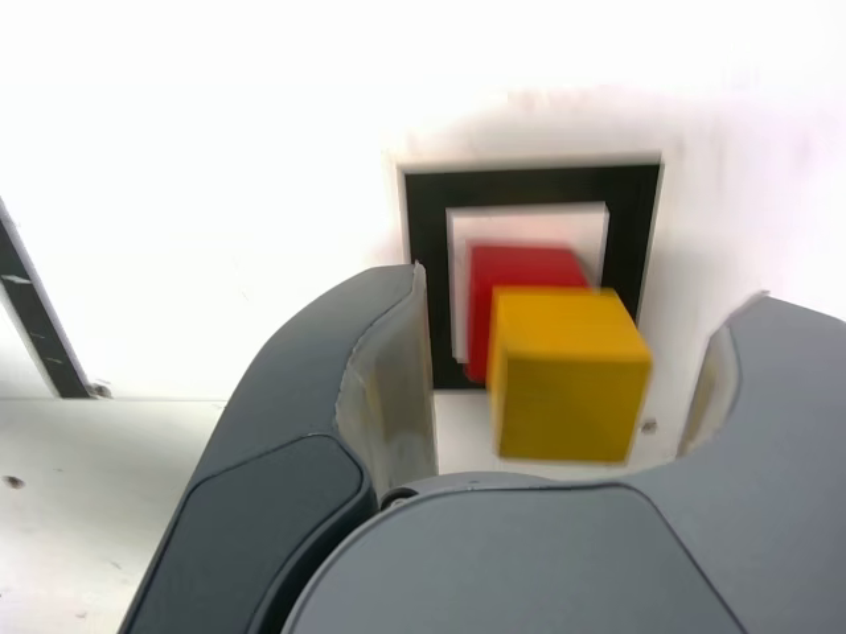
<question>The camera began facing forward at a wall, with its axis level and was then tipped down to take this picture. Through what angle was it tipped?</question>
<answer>about 60°</answer>
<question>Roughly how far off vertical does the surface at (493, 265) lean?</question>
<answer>about 2°</answer>
